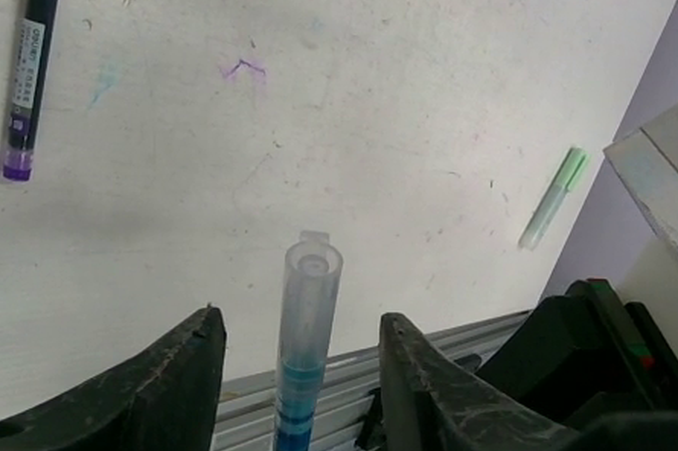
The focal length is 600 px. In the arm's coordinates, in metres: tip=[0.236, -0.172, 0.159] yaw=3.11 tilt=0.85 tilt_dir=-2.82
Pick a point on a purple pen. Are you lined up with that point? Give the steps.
Purple pen: at (32, 95)
Where the gripper would land if lowered straight down: (36, 151)
Gap right in the image ≈ 0.001 m
Gap up in the image ≈ 0.025 m
Image right, in the arm's axes = (cos(yaw), sin(yaw)) = (cos(3.11), sin(3.11)) = (-1.000, 0.032)
Image up, in the arm's axes = (-sin(yaw), cos(yaw)) = (-0.032, -1.000)
Move = gap right * image right + gap up * image up = 0.001 * (-1.000, 0.032) + 0.025 * (-0.032, -1.000) = (-0.002, -0.025) m
New position = tip + move = (0.236, -0.172) + (-0.002, -0.025) = (0.234, -0.197) m
Length of the move = sqrt((-0.002)^2 + (-0.025)^2) = 0.025 m
Lined up (within 0.02 m)? 0.025 >= 0.02, so no
